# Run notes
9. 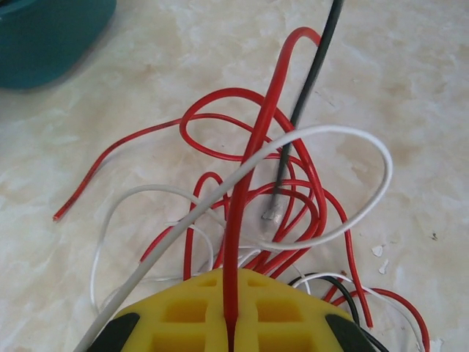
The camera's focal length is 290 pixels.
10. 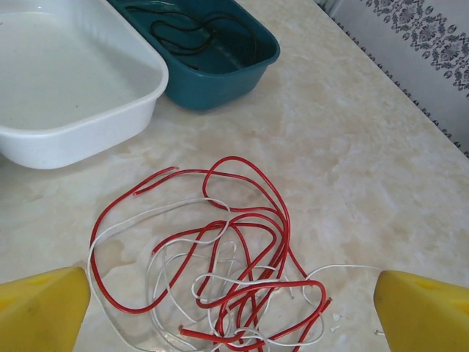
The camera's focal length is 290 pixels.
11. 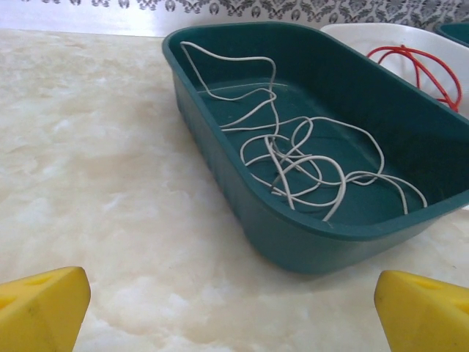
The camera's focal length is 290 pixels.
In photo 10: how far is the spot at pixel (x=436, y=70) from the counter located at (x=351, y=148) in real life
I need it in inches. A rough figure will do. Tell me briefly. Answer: 13 inches
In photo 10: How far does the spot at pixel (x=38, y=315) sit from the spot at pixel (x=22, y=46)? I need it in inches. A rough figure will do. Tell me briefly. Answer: Looks like 14 inches.
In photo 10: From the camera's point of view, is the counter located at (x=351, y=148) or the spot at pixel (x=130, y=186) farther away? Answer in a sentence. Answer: I'd go with the counter located at (x=351, y=148).
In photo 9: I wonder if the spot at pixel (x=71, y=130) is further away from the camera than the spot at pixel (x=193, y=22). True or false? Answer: False.
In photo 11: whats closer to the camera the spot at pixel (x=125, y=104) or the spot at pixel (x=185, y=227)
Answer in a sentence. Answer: It looks like the spot at pixel (x=185, y=227) is nearer.
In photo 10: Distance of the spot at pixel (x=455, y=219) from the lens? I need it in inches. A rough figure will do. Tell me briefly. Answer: Maybe 16 inches.
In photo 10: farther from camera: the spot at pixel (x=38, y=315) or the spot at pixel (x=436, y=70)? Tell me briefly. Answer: The spot at pixel (x=436, y=70), by depth.
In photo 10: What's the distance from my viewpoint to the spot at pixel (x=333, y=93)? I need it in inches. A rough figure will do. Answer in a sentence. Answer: I'd estimate 19 inches.
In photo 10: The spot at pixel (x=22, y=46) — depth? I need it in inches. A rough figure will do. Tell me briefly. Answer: Around 12 inches.
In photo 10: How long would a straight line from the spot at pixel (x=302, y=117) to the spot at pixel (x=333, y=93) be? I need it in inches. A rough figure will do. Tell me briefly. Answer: roughly 4 inches
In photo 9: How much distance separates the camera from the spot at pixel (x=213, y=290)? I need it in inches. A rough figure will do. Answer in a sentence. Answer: That's 3 inches.
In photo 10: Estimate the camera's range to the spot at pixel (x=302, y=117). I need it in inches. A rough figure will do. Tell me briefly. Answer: About 16 inches from the camera.
